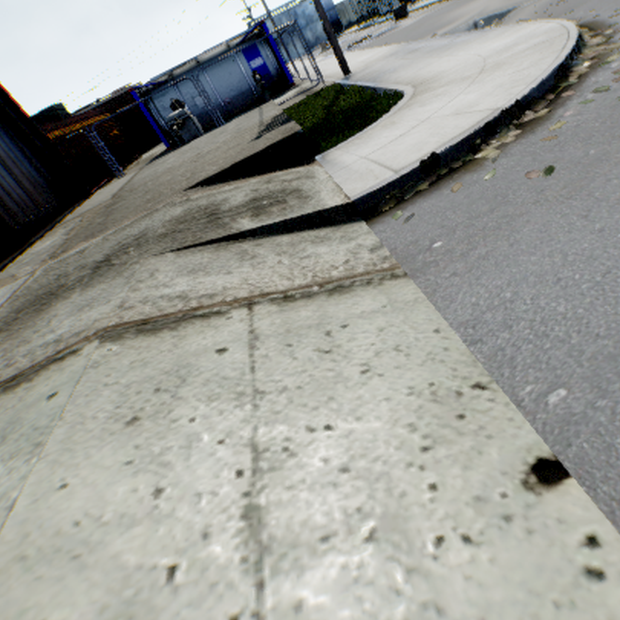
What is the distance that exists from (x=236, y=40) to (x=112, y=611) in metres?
25.3

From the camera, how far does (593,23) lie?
7547 millimetres

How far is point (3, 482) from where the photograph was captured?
263 cm

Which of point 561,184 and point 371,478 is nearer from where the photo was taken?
point 371,478

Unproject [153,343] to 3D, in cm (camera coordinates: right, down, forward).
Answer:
(-104, 22, 352)

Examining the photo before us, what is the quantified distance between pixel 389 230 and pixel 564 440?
2.99 m

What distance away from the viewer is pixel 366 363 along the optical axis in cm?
283

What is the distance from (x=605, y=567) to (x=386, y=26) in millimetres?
39447

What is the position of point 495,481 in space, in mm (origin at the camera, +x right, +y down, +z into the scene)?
(750, 687, 1925)

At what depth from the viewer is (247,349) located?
3219 mm

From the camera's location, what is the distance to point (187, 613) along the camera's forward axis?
5.74ft

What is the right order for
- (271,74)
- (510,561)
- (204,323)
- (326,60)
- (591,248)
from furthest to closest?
(326,60), (271,74), (204,323), (591,248), (510,561)

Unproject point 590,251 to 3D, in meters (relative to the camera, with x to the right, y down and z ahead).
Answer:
(1.78, -0.37, 2.89)

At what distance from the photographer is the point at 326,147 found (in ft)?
27.5

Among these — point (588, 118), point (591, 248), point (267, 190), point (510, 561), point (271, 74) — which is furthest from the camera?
point (271, 74)

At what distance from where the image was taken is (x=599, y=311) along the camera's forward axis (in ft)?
8.08

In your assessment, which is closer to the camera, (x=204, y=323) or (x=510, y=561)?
(x=510, y=561)

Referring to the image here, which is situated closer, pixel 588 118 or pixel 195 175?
pixel 588 118

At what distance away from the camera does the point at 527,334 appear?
8.55 ft

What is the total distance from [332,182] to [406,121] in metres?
1.89

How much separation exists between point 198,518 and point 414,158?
454 cm

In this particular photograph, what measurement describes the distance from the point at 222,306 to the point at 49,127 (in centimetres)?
1904

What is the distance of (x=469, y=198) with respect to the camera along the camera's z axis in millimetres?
4376
